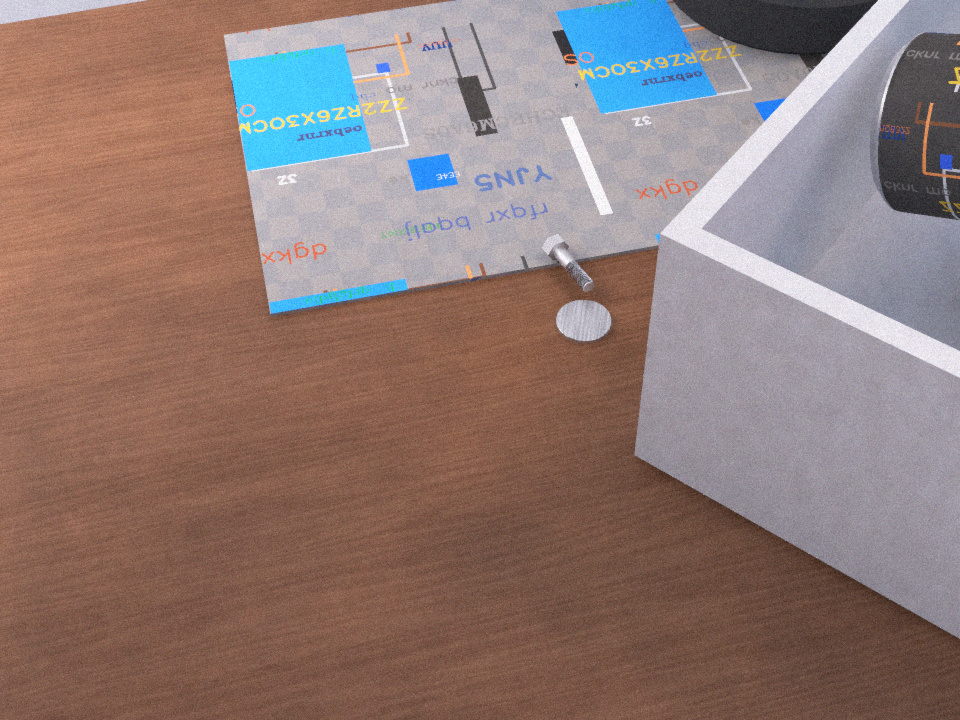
[INFO] front-most of the point at column 337, row 594, the bolt at pixel column 567, row 261: The point at column 337, row 594
[INFO] the coin at pixel column 583, row 321 vs the point at column 790, row 48 closest: The coin at pixel column 583, row 321
[INFO] closest to lens, the point at column 364, row 225 or the point at column 924, row 447: The point at column 924, row 447
[INFO] d_depth(the point at column 864, row 174, the point at column 939, row 585): 12.2 centimeters
[INFO] range to the point at column 954, row 288: 56.7 centimeters
